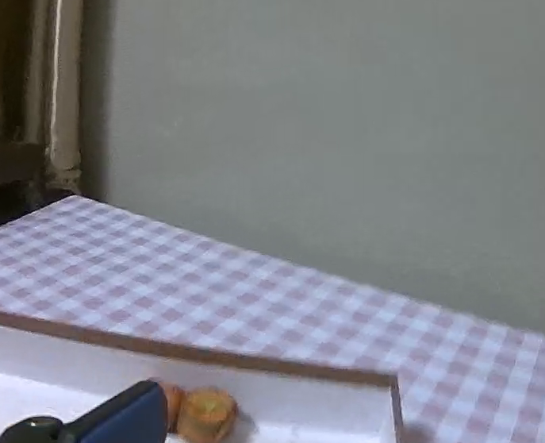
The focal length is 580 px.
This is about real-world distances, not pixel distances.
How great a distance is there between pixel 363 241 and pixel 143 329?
0.23 meters

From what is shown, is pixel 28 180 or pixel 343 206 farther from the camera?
pixel 28 180

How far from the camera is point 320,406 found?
1.039 feet

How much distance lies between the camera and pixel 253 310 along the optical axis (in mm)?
462

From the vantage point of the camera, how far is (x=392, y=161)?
52.4cm

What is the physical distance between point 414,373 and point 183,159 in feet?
1.22

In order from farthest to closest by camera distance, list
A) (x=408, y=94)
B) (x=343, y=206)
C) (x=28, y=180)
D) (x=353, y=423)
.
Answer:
(x=28, y=180) > (x=343, y=206) > (x=408, y=94) > (x=353, y=423)

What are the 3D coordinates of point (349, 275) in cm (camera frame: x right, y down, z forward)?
(7.5, 5.2, 57.5)

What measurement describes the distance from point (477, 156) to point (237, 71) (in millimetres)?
256

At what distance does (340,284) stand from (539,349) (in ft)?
0.59

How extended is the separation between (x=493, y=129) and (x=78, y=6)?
489 mm

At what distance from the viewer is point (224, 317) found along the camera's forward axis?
0.45 m

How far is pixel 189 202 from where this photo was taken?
664 millimetres

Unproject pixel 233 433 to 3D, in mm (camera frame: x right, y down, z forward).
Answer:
(-24, 118, 318)

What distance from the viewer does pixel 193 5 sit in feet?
1.98

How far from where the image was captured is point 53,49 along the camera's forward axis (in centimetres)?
65.3

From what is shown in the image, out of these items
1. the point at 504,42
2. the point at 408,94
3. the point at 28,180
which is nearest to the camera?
the point at 504,42

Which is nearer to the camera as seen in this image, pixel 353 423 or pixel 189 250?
pixel 353 423

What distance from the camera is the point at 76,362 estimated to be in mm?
333

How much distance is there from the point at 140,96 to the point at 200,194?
139mm

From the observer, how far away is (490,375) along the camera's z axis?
388 mm

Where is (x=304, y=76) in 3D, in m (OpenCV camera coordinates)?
(0.028, -0.138, 0.552)

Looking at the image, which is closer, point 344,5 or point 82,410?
point 82,410
